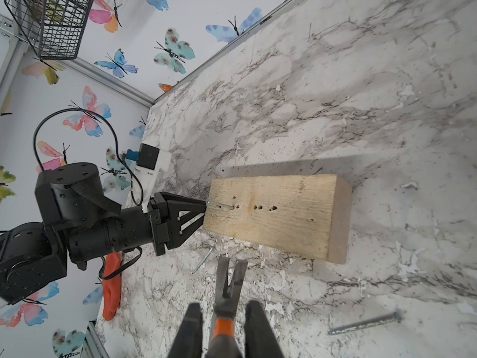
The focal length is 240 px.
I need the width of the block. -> 7.6 cm
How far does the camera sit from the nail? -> 33.9 cm
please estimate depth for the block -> 25.8 cm
